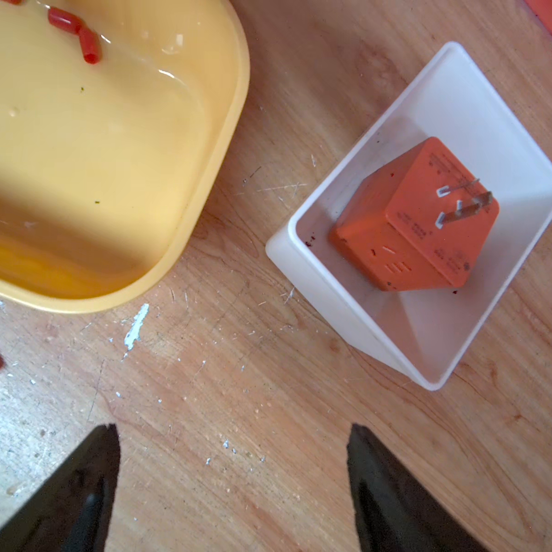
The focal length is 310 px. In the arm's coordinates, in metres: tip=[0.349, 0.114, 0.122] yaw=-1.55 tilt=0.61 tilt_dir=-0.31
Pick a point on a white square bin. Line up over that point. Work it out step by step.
White square bin: at (443, 315)
Spot straight below the gripper: (203, 372)
Offset right in the image ≈ 0.133 m
Offset up in the image ≈ 0.036 m
Image right, in the arm's axes = (cos(yaw), sin(yaw)) = (cos(-1.55), sin(-1.55)) = (0.021, -1.000)
Image up, in the arm's axes = (-sin(yaw), cos(yaw)) = (1.000, 0.021)
Move = offset right × image right + offset up × image up = 0.133 × (0.021, -1.000) + 0.036 × (1.000, 0.021) = (0.039, -0.132) m
New position = tip + move = (0.349, 0.114) + (0.039, -0.132) = (0.388, -0.018) m
Distance to move = √(0.039² + (-0.132)²) = 0.138 m
Lined up already (within 0.02 m)? 0.138 ≥ 0.02, so no
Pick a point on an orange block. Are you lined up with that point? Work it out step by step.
Orange block: at (415, 223)
Spot straight below the gripper: (203, 372)
Offset right in the image ≈ 0.105 m
Offset up in the image ≈ 0.083 m
Image right, in the arm's axes = (cos(yaw), sin(yaw)) = (cos(-1.55), sin(-1.55)) = (0.021, -1.000)
Image up, in the arm's axes = (-sin(yaw), cos(yaw)) = (1.000, 0.021)
Move = offset right × image right + offset up × image up = 0.105 × (0.021, -1.000) + 0.083 × (1.000, 0.021) = (0.085, -0.103) m
New position = tip + move = (0.349, 0.114) + (0.085, -0.103) = (0.434, 0.011) m
Distance to move = √(0.085² + (-0.103)²) = 0.134 m
Lined up (within 0.02 m)? 0.134 ≥ 0.02, so no
